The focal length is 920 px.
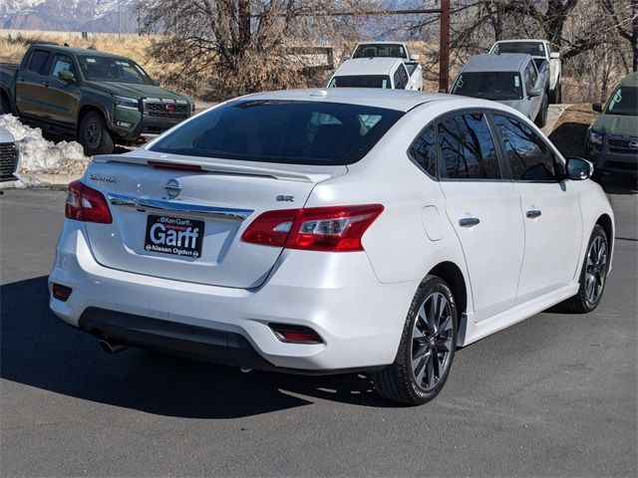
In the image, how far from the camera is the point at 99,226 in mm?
4887

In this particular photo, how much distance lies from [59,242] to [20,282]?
278 centimetres

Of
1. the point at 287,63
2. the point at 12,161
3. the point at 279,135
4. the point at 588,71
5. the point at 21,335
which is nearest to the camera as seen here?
the point at 279,135

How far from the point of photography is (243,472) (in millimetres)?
4184

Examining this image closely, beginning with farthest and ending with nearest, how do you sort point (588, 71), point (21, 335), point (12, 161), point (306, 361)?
point (588, 71) → point (12, 161) → point (21, 335) → point (306, 361)

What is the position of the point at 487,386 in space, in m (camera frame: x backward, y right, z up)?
(-5.48, 1.00, -0.88)

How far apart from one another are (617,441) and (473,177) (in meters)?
1.73

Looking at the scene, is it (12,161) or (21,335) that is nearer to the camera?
(21,335)

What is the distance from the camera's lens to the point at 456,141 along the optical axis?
5.52m

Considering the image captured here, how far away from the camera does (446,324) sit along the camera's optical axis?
204 inches

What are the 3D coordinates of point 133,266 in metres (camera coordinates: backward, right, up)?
(-4.73, -0.95, -0.14)

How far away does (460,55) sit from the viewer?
110 ft

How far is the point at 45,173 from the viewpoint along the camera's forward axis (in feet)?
47.4

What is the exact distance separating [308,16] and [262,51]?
1.62 metres

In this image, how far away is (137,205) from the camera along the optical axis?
4719 mm

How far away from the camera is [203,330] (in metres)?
4.44

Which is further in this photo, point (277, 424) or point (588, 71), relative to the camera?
point (588, 71)

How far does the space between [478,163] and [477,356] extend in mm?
1332

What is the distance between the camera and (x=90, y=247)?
491cm

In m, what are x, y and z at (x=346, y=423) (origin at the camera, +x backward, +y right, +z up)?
(-4.81, 0.14, -0.96)

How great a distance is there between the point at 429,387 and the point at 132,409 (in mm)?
1616

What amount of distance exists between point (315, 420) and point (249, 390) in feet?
1.93
